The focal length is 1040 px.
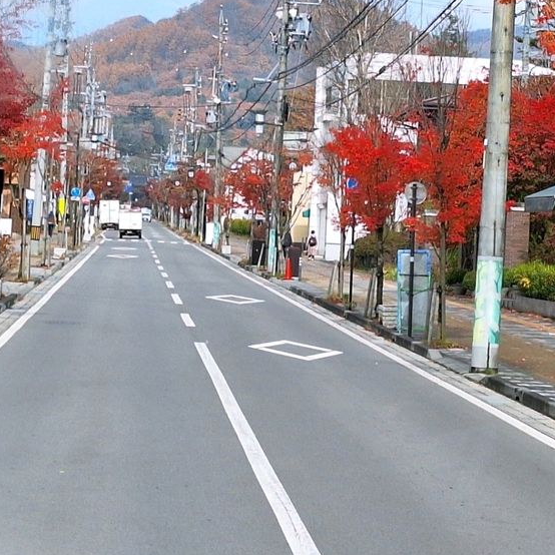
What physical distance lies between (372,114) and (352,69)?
40.9ft

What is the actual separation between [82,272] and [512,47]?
22152mm

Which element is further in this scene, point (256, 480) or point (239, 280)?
point (239, 280)

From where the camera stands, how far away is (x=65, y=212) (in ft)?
167

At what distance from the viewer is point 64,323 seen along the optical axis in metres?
18.9

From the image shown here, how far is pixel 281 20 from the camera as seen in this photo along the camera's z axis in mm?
40202

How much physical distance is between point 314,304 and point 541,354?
10.5m

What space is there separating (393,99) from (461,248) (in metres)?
8.77

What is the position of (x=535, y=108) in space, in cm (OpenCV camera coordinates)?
(673, -441, 2716)

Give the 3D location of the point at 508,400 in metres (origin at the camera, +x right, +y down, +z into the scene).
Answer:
(2.84, 1.51, 12.79)

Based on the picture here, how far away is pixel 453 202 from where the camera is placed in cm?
1782

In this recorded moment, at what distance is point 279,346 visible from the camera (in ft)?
55.4

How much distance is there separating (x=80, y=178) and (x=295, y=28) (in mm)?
26493

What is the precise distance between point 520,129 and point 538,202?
7.18 m

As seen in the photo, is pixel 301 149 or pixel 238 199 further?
pixel 238 199

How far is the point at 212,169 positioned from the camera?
7913 centimetres

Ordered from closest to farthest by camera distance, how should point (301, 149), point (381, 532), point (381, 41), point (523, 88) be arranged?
point (381, 532)
point (523, 88)
point (381, 41)
point (301, 149)

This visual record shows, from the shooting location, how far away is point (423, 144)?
19.0m

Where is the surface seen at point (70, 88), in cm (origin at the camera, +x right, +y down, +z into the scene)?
(-820, -749, 4110)

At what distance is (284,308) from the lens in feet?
81.7

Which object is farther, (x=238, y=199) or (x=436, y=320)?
(x=238, y=199)

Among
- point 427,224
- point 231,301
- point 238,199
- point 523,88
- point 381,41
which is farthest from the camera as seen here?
point 238,199

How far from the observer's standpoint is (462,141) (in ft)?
60.1
